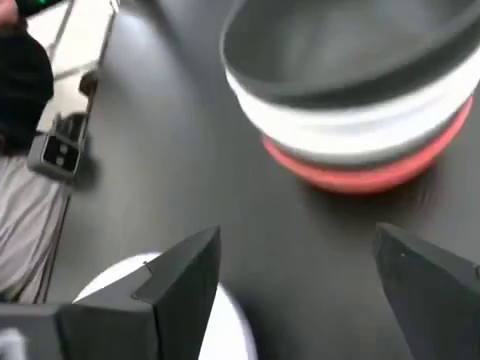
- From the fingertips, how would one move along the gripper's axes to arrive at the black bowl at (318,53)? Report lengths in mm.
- 29 millimeters right, 60 millimeters up, 164 millimeters forward.
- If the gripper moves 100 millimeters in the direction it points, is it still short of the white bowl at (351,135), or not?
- No.
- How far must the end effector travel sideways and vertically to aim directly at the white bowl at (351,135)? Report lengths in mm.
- 33 millimeters right, 20 millimeters up.
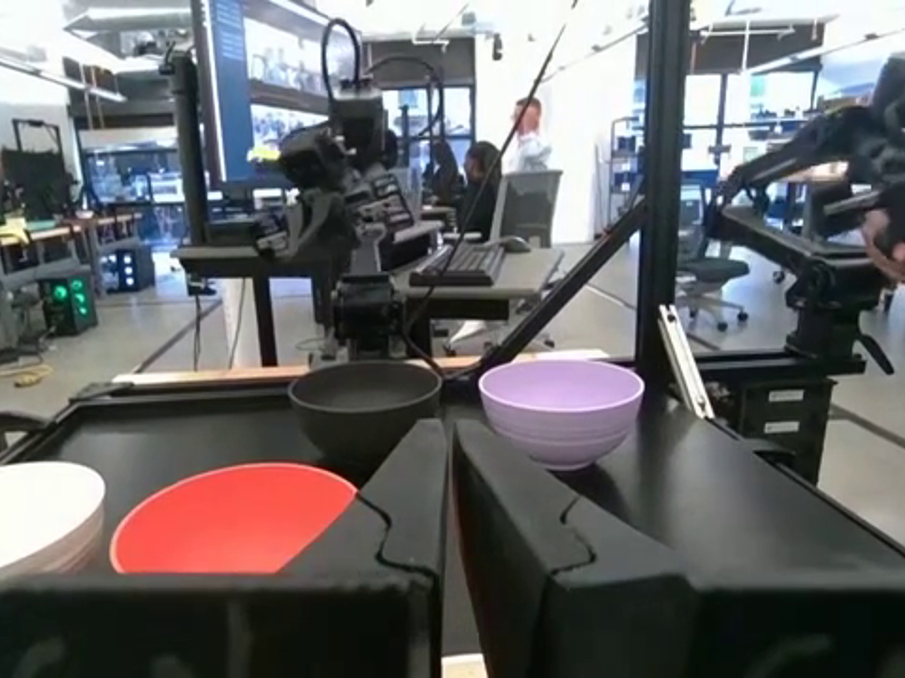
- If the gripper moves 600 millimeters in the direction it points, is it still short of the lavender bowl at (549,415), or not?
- No.
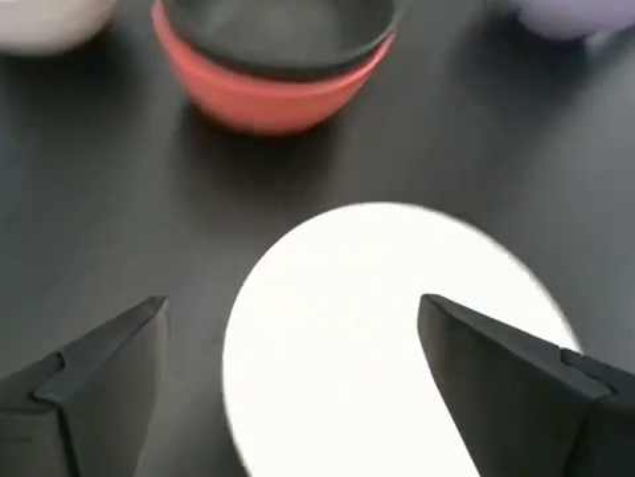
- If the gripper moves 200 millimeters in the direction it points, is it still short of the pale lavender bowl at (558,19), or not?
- Yes.
